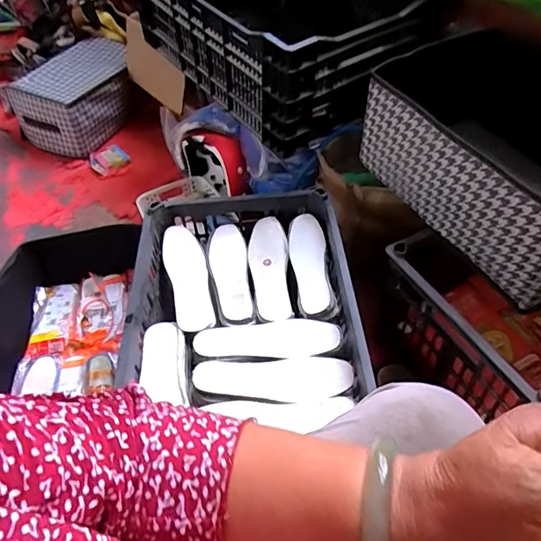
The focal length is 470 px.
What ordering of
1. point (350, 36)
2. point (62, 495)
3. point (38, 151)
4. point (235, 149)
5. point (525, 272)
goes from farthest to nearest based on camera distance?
point (38, 151), point (235, 149), point (350, 36), point (525, 272), point (62, 495)

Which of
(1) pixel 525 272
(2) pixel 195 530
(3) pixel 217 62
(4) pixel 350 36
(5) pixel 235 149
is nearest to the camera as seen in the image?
(2) pixel 195 530

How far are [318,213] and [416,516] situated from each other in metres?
0.696

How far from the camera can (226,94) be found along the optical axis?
0.998 metres

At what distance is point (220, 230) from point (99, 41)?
115.7 centimetres

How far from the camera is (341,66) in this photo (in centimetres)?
86.3

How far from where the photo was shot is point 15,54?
205.3 cm

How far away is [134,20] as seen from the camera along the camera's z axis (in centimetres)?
136.4

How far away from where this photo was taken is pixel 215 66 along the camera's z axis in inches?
38.87

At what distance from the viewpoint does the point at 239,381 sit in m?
0.695

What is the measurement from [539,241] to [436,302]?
180 millimetres

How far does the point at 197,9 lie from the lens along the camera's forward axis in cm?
90.7

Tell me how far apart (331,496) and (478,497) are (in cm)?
7.3

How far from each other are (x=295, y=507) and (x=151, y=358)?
50.3 cm

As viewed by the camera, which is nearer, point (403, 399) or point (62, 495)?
point (62, 495)

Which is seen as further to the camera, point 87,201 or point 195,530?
point 87,201

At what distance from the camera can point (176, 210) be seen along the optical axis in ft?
2.927

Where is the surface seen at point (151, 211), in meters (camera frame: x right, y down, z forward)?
(-0.219, -0.108, 0.860)

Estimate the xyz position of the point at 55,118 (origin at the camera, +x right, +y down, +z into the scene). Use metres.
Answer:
(-0.674, -0.476, 1.466)

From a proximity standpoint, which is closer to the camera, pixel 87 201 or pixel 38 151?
pixel 87 201

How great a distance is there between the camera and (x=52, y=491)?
225mm

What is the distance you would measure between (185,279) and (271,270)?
0.526 feet

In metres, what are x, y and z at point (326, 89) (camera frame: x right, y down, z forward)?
(0.106, -0.342, 0.880)
